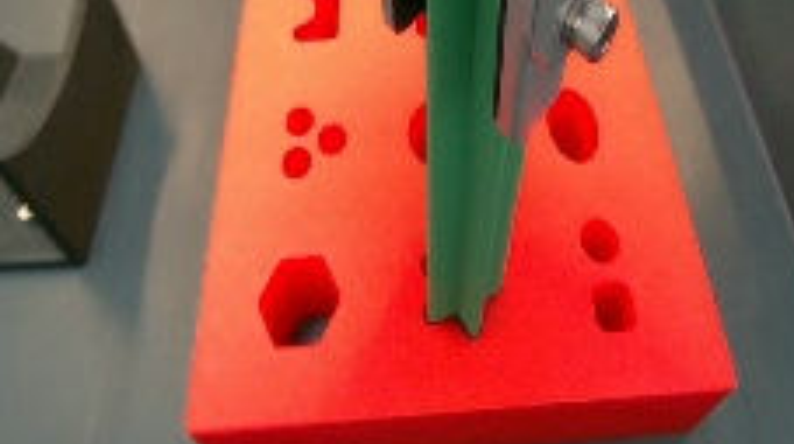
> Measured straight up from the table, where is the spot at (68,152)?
Relative to the table, the height of the spot at (68,152) is 39 millimetres.
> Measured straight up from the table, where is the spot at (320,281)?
Relative to the table, the height of the spot at (320,281) is 35 millimetres.
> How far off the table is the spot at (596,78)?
The spot at (596,78) is 48 millimetres above the table.
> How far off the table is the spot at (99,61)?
The spot at (99,61) is 37 millimetres above the table.
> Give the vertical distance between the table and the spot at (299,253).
The spot at (299,253) is 50 millimetres above the table.
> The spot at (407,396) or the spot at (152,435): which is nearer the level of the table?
Of the spot at (407,396) and the spot at (152,435), the spot at (152,435) is lower.
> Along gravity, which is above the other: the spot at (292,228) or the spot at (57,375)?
Of the spot at (292,228) and the spot at (57,375), the spot at (292,228) is higher.
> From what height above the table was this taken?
The camera is 274 millimetres above the table.
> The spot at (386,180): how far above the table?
The spot at (386,180) is 52 millimetres above the table.
